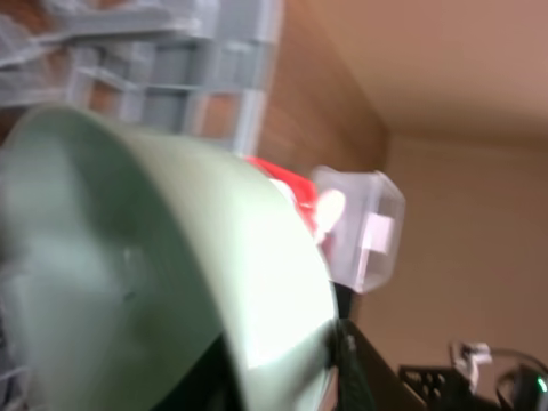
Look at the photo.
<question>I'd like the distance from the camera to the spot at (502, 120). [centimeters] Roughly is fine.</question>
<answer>75</answer>
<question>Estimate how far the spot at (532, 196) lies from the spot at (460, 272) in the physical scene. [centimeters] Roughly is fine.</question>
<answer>26</answer>
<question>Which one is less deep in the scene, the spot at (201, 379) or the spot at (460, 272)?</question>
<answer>spot at (201, 379)</answer>
